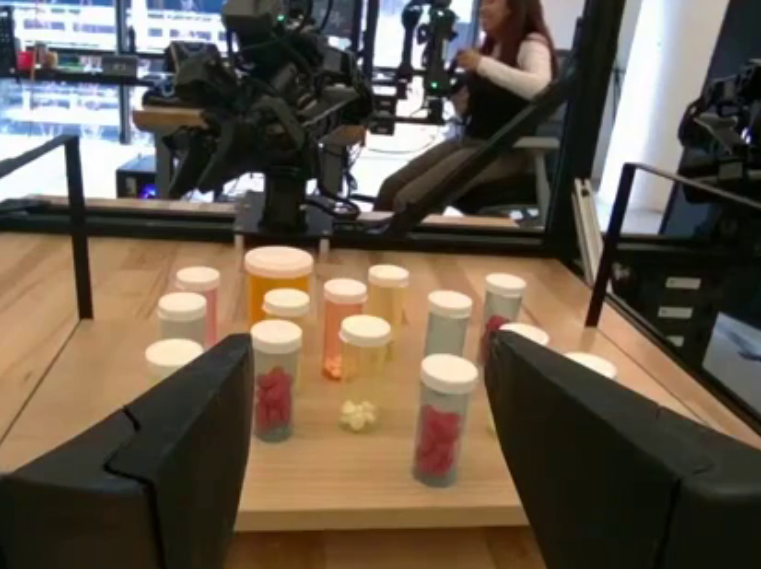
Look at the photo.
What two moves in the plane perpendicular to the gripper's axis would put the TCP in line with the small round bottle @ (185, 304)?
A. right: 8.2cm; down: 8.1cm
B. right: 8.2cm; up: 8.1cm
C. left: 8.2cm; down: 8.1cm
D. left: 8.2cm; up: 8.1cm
C
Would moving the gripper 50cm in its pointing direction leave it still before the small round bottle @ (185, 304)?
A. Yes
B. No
B
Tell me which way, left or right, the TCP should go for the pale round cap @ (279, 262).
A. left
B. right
A
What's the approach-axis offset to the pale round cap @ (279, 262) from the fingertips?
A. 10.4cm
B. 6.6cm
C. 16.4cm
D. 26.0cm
D
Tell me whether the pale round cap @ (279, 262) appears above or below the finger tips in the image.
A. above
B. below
A
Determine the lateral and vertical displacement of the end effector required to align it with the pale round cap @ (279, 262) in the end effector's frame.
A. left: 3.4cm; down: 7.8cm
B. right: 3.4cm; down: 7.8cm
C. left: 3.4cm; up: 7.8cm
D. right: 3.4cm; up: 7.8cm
A
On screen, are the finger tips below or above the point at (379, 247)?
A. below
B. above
A
